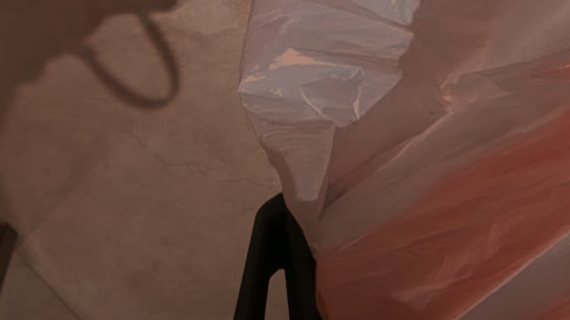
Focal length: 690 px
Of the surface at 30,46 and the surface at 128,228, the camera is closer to the surface at 30,46.
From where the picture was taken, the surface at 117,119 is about 58.3 cm away.
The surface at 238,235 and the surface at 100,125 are 16.4 cm apart.
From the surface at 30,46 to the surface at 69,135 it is 8.0 cm.
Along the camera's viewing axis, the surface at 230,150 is 60.8 cm out.
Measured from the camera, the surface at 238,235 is 65.0 cm away.
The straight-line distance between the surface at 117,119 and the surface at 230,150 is 10.0 cm.
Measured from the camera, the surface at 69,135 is 58.5 cm away.
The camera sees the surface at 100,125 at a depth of 58.4 cm.
